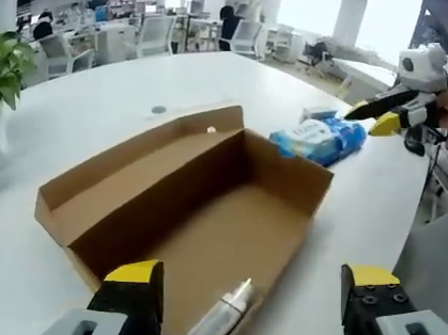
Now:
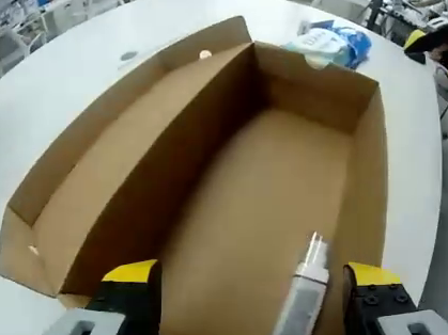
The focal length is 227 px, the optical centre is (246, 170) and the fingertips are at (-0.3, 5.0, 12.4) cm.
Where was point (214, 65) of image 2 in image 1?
[210, 142]
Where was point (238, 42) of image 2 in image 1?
[235, 126]
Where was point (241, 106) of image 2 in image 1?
[227, 176]
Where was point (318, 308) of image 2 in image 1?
[229, 326]
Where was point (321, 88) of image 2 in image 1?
[291, 173]
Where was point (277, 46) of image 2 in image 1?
[263, 135]
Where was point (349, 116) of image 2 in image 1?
[309, 199]
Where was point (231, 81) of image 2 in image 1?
[222, 156]
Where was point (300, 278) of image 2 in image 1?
[224, 303]
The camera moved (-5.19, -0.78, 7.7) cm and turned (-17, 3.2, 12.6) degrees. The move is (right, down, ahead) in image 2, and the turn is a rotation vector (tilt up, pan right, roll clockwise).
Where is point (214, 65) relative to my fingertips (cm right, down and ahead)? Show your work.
Same point in image 1: (210, 142)
Lens distortion: large, but it mostly cancels out here
Corrected for the turn = (210, 142) rotated by (17, -3.2, -12.6) degrees = (180, 80)
Disparity in x = 180 - 214 = -34 px
Pixels from centre = 180 - 246 = -66 px
Depth = (focal length · move right - pixels from centre · move ahead) / disparity = (227 · (-5.19) - (-66) · 7.7) / (-34) = (-1178.13 - (-508.2)) / (-34) = -669.93 / (-34) = 19.7 cm
Right of the camera ≈ -3.1 cm
Down from the camera ≈ -9.9 cm
From the fingertips = (right, down, depth) - fingertips = (-3.1, -9.9, 19.7) - (-0.3, 5.0, 12.4) = (-2.8, -14.9, 7.3) cm
Between the fingers? no
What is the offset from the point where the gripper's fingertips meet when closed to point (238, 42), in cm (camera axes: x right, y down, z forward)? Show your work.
Same point in image 1: (235, 126)
Lens distortion: large, but it mostly cancels out here
Corrected for the turn = (235, 126) rotated by (17, -3.2, -12.6) degrees = (202, 55)
Disparity in x = 202 - 238 = -36 px
Pixels from centre = 202 - 246 = -44 px
Depth = (focal length · move right - pixels from centre · move ahead) / disparity = (227 · (-5.19) - (-44) · 7.7) / (-36) = (-1178.13 - (-338.8)) / (-36) = -839.33 / (-36) = 23.3 cm
Right of the camera ≈ -0.9 cm
Down from the camera ≈ -14.9 cm
From the fingertips = (right, down, depth) - fingertips = (-0.9, -14.9, 23.3) - (-0.3, 5.0, 12.4) = (-0.6, -19.9, 10.9) cm
Between the fingers? no
